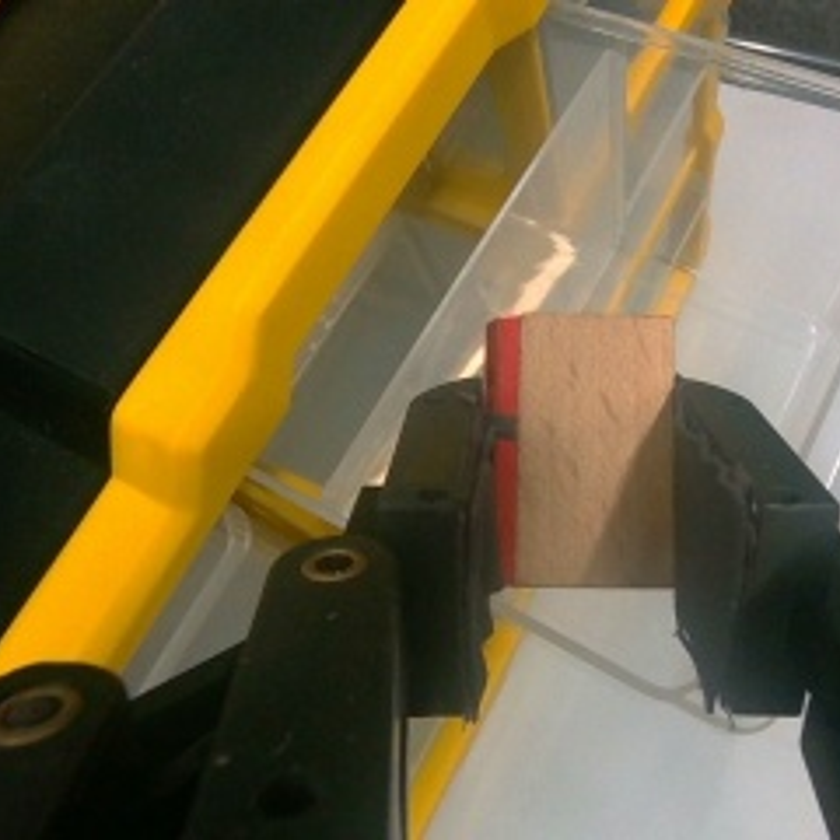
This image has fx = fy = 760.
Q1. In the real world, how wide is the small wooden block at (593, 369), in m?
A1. 0.017 m

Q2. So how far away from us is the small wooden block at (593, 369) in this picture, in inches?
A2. 3.4 in

